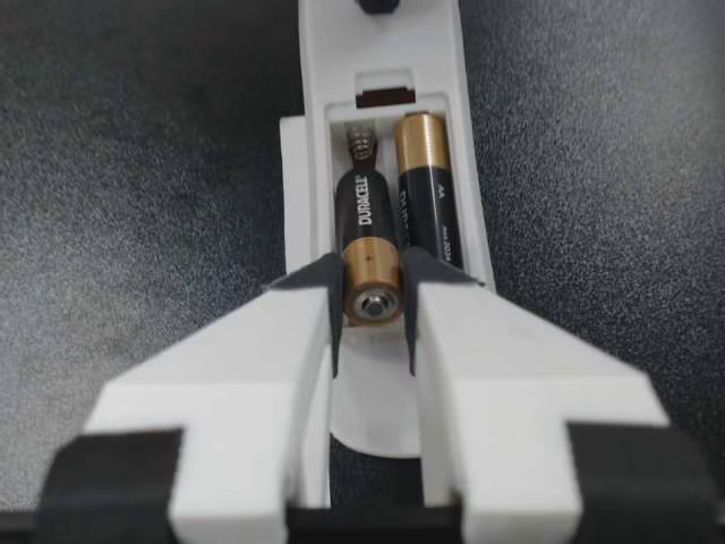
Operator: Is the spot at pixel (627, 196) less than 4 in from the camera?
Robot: no
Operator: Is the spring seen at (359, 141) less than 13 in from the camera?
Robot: yes
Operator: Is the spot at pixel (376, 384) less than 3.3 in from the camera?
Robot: no
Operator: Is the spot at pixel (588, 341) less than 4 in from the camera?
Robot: no
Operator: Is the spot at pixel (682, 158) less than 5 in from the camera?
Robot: no
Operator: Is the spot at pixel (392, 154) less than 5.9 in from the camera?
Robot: no
